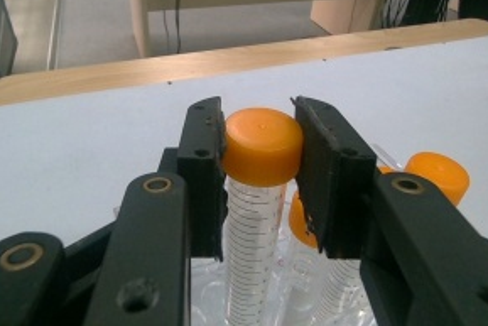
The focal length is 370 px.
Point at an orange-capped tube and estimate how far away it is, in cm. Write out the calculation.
Location: (262, 144)
Endpoints: (227, 145), (301, 149)
Size in the image = sqrt((301 - 227)^2 + (149 - 145)^2) = 74 px
Real size: about 2.0 cm
Distance = focal length * real size / size in the image = 370 * 2.0 / 74 = 10.0 cm
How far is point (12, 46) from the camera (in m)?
1.747
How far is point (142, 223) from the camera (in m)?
0.060
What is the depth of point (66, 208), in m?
0.264
